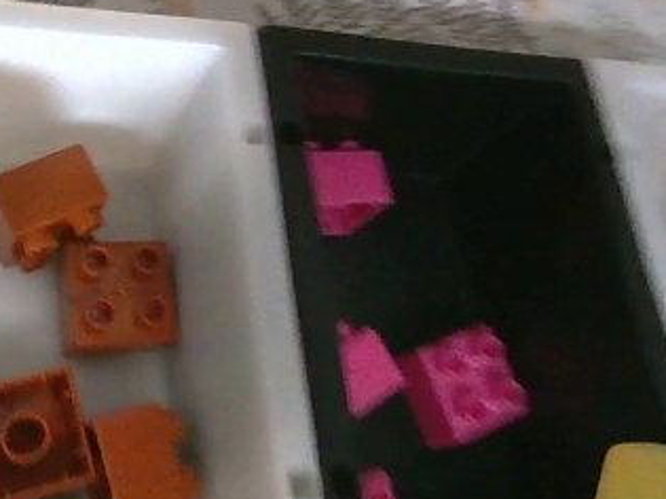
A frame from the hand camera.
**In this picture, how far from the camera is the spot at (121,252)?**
248 millimeters

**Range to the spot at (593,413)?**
273 millimeters

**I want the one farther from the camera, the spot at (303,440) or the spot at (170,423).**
the spot at (170,423)

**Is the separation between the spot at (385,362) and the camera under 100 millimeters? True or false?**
false

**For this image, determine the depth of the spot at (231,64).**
221 millimeters

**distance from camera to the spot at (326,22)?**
345 millimeters

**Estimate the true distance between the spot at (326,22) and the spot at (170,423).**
191 millimeters

